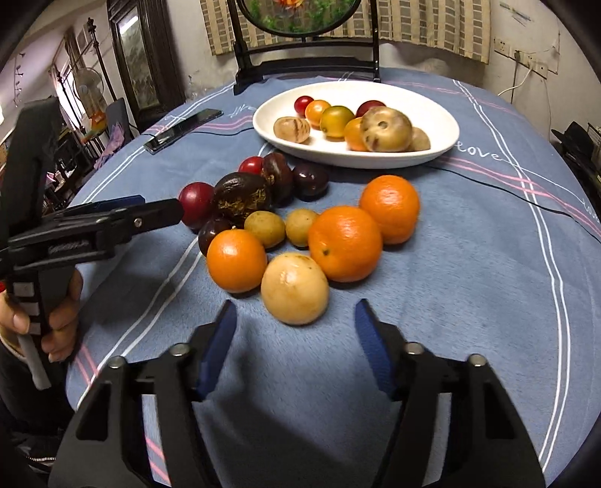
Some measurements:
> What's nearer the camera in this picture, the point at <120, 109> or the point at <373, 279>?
point at <373, 279>
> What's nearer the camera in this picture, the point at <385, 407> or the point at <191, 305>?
point at <385, 407>
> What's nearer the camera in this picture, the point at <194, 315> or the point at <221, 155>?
point at <194, 315>
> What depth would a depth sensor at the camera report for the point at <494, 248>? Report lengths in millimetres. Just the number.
132
